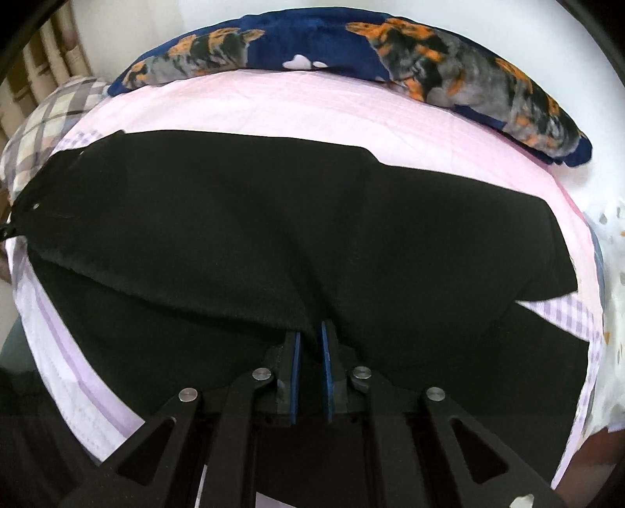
**Question:** camera to point (274, 299) longer than camera to point (408, 81)? Return a boolean.
**Answer:** False

**Question:** Checking: how far is point (399, 112) from my camera right now? Round it.
**Answer:** Around 26 centimeters.

**Question:** Estimate the real-world distance between point (274, 299) and point (433, 162). Round it.
**Answer:** Around 22 centimeters.

**Question:** how far is point (379, 333) from point (389, 159) in real life
Round it.
**Answer:** Around 17 centimeters.

**Question:** i need the depth for point (389, 159)
Round it.
**Answer:** Around 22 centimeters.

